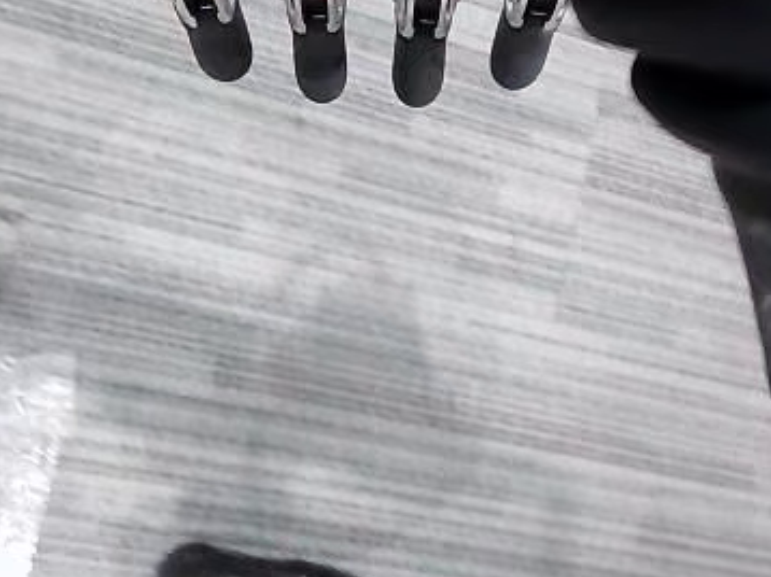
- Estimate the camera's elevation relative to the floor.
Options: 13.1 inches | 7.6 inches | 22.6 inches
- 22.6 inches
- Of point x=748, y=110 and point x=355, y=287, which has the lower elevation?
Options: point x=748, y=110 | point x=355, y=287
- point x=355, y=287
